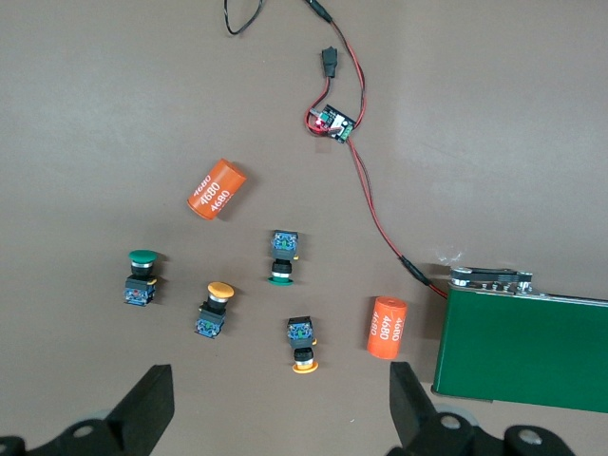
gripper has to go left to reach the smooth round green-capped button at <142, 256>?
yes
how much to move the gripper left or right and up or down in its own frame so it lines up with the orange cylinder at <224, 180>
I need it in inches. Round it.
4 in to the left; 4 in up
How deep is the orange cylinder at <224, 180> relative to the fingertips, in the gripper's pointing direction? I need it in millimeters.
348 mm
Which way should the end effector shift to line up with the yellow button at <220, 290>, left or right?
left
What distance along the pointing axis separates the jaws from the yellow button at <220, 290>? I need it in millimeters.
374 mm
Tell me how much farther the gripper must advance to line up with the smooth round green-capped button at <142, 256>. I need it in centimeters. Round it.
37 cm
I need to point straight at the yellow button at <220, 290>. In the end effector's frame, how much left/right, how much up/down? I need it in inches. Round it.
5 in to the left; 2 in down
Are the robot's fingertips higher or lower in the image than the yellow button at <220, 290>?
lower
